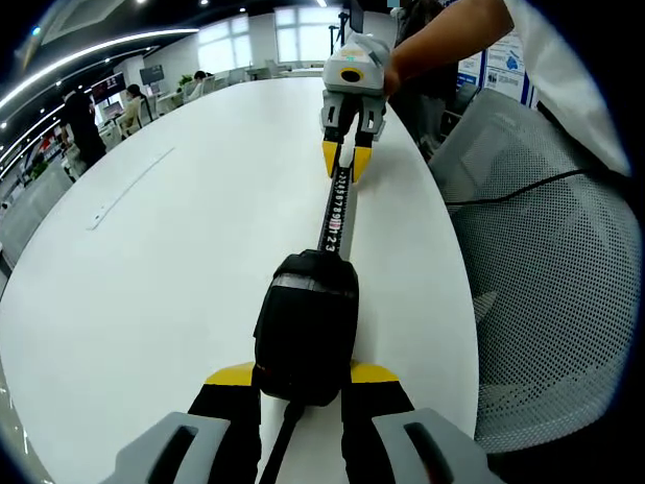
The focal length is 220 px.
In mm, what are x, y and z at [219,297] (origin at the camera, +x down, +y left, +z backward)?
(50, 93, -180)

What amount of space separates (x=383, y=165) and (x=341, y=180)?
113mm

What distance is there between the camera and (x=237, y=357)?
0.480 ft

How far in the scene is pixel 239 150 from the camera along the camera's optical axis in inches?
14.99

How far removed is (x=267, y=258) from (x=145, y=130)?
102.4cm

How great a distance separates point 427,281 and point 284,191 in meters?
0.205

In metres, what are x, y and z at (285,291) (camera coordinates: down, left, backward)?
(0.020, 0.015, -0.087)

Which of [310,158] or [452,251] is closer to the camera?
[452,251]

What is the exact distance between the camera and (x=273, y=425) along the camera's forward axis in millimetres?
113

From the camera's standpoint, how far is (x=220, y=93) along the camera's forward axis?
1.036m

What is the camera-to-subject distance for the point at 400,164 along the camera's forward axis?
353 millimetres

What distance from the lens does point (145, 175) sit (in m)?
0.347

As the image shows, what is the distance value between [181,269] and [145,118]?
3581mm

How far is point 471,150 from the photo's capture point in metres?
0.283

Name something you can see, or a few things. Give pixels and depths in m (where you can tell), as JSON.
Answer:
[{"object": "case", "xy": [305, 325], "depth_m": 0.083}, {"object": "grey mesh chair", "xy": [553, 261]}]

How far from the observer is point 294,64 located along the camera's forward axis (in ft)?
10.834

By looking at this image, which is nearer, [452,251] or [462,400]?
[462,400]

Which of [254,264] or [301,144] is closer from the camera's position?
[254,264]
